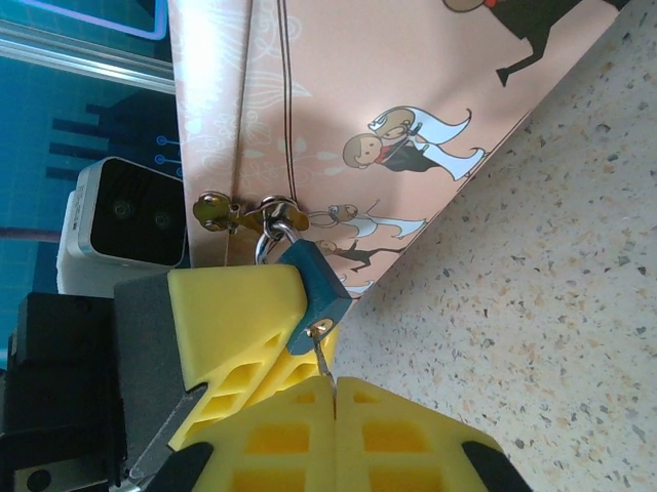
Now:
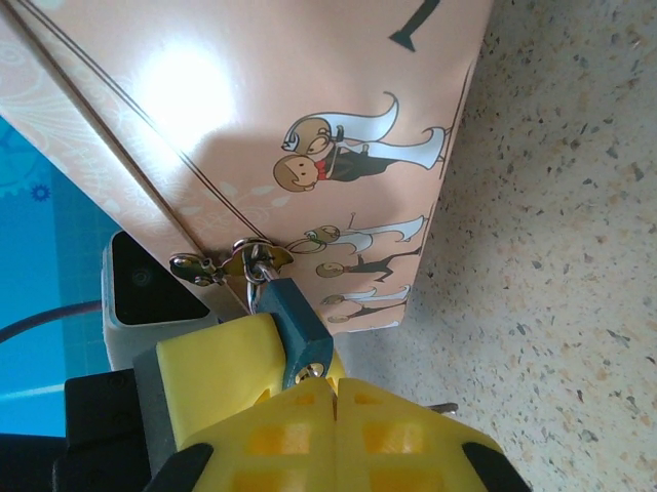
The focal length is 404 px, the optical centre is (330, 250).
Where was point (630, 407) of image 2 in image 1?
[520, 309]
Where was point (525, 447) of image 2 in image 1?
[436, 372]
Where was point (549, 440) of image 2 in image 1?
[457, 358]
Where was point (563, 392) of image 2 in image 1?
[473, 314]
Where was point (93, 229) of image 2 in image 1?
[6, 189]
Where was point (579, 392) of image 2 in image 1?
[485, 310]
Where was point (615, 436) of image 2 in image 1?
[507, 335]
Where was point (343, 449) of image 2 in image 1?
on the gripper
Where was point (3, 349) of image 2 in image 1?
out of view
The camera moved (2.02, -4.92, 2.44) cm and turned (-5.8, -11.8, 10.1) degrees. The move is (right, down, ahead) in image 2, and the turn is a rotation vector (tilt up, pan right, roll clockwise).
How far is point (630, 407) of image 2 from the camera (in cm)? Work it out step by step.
In image 1: (520, 309)
Lens distortion: small
Corrected for the turn = (520, 309) rotated by (5.8, 11.8, -10.1) degrees = (637, 226)
Parallax in y = 226 - 407 = -181 px
Pixels from centre = 226 - 250 = -24 px
Depth = (focal length × move down - pixels from centre × move ahead) / parallax = (404 × (-4.92) - (-24) × 2.44) / (-181) = (-1987.68 - (-58.56)) / (-181) = -1929.12 / (-181) = 10.7 cm
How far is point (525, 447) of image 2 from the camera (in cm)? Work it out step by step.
In image 1: (436, 372)
Lens distortion: small
Corrected for the turn = (436, 372) rotated by (5.8, 11.8, -10.1) degrees = (545, 308)
Parallax in y = 308 - 447 = -139 px
Pixels from centre = 308 - 250 = 58 px
Depth = (focal length × move down - pixels from centre × move ahead) / parallax = (404 × (-4.92) - 58 × 2.44) / (-139) = (-1987.68 - 141.52) / (-139) = -2129.2 / (-139) = 15.3 cm
